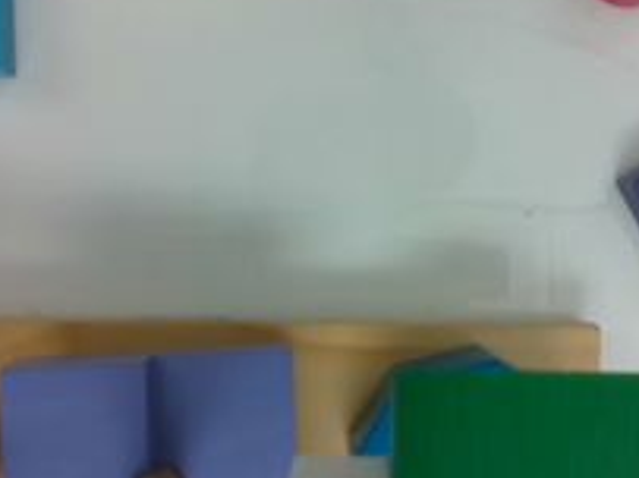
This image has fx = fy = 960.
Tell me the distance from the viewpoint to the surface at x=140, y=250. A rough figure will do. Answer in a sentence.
The photo places the surface at x=140, y=250 at a depth of 326 millimeters.
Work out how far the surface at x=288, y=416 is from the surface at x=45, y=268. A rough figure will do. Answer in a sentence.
In the real scene, the surface at x=288, y=416 and the surface at x=45, y=268 are separated by 102 millimeters, point to point.
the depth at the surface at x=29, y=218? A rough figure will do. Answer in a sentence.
The surface at x=29, y=218 has a depth from the camera of 325 millimeters.
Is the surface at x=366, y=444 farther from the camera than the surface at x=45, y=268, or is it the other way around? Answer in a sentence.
Seen from the camera, of the surface at x=366, y=444 and the surface at x=45, y=268 the further one is the surface at x=45, y=268.
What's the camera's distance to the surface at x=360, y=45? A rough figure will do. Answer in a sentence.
The camera's distance to the surface at x=360, y=45 comes out to 324 millimeters.
